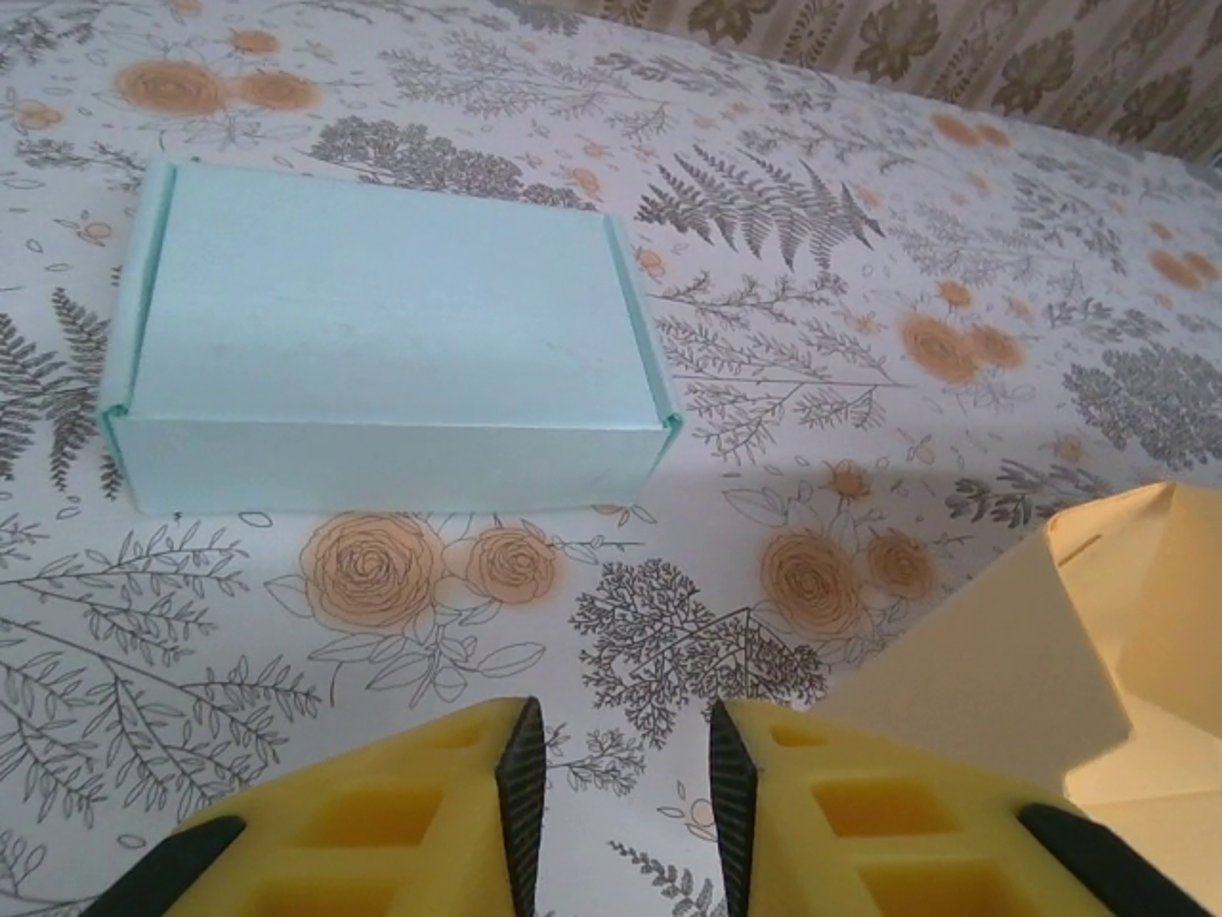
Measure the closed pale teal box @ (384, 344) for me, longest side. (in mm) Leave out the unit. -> 153
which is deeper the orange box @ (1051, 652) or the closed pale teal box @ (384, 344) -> closed pale teal box
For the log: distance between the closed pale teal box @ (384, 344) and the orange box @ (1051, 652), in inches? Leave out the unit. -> 7.0
